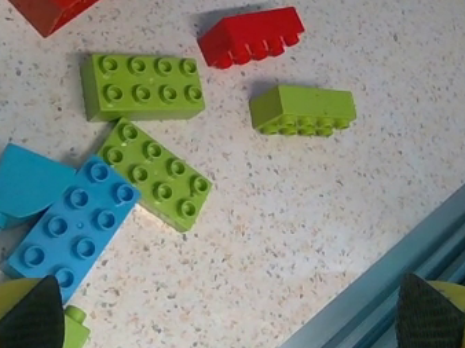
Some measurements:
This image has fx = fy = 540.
- Would a coin placed midway between the red lego located at <241, 37> and the light blue lego located at <26, 182> be on the right of the light blue lego located at <26, 182> in the photo?
- yes
- Imagine showing someone this image flipped left-to-right; which object would they see farther left, the lime green lego located at <174, 189> or the light blue lego located at <26, 182>?
- the lime green lego
- Picture a shutter sliding up over the image from the bottom. Which gets covered first: the light blue lego located at <26, 182> or the red lego located at <241, 37>?
- the light blue lego
- In a NumPy image array indexed as img[row, col] with row 0 at the top, is the row index of the light blue lego located at <26, 182> larger than that of the red lego located at <241, 37>?
- yes
